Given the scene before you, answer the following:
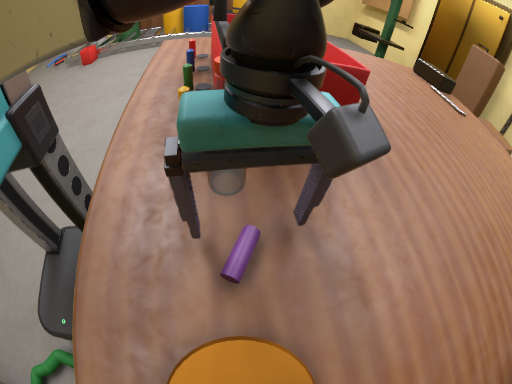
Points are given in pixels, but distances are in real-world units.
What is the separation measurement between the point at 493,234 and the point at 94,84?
3970mm

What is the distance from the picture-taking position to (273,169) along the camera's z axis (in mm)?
394

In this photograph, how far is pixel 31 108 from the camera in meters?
0.316

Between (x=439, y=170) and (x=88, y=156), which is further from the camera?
(x=88, y=156)

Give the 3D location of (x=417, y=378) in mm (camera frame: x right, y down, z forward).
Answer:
(227, 262, 179)

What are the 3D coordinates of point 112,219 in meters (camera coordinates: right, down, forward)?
(-0.221, 0.042, 0.298)

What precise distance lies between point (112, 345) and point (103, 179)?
0.278m

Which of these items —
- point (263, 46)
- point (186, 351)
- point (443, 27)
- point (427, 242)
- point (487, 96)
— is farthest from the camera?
point (443, 27)

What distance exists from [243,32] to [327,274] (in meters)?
0.288

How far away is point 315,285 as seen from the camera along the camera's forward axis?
0.271m

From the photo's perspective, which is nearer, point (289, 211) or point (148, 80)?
point (289, 211)

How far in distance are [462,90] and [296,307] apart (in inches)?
154.88

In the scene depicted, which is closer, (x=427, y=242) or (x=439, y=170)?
(x=427, y=242)

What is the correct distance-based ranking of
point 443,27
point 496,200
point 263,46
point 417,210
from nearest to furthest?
point 263,46 → point 417,210 → point 496,200 → point 443,27

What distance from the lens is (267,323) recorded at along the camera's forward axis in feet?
0.775

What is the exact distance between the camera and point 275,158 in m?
0.172

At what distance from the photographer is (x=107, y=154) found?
38.2cm

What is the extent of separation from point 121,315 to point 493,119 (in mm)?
5037

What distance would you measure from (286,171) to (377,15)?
23.525 ft

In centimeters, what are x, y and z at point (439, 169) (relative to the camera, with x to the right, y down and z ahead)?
(49.9, -6.1, 46.9)

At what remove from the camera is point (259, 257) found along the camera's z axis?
29.0 centimetres

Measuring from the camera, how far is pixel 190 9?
343.1cm

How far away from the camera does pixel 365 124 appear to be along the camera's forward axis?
0.251 feet
